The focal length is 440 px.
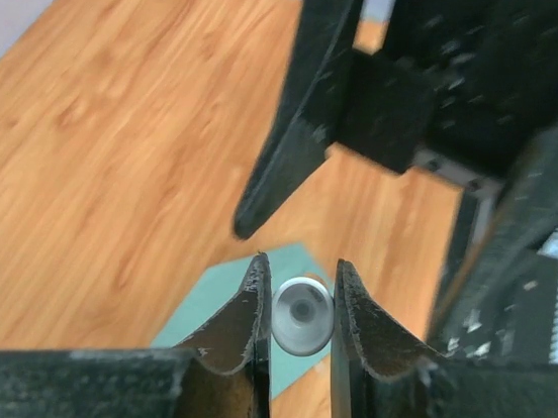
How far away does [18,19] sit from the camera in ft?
2.29

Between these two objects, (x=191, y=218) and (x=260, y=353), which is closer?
(x=260, y=353)

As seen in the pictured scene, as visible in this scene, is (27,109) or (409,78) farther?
(27,109)

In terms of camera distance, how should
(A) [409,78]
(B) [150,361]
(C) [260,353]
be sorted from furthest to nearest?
(A) [409,78] → (C) [260,353] → (B) [150,361]

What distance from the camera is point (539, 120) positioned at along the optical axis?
0.15 metres

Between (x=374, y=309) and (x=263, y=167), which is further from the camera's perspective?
(x=263, y=167)

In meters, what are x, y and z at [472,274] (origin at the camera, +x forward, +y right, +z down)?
(0.133, 0.061, 0.021)

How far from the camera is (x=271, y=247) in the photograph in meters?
0.55

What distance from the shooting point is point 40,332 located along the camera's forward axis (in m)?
0.51

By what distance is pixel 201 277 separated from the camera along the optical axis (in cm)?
49.3

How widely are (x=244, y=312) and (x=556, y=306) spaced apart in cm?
54.8

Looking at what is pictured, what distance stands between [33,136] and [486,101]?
24.57 inches

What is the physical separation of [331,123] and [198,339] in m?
0.12

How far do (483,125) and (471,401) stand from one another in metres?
0.16

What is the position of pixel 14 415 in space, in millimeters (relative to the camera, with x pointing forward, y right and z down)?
(32, -19, 15)

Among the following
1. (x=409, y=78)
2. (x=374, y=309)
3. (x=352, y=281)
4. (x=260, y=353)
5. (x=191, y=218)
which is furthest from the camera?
(x=191, y=218)

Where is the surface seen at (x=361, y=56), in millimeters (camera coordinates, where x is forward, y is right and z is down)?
(177, 34, -62)

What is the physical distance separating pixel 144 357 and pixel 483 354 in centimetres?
54.0

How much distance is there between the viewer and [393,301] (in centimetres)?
51.8

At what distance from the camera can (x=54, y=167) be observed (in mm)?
603

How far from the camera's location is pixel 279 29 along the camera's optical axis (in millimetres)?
714

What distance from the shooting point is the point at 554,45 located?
13.6cm

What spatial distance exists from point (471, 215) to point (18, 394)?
60.4 centimetres
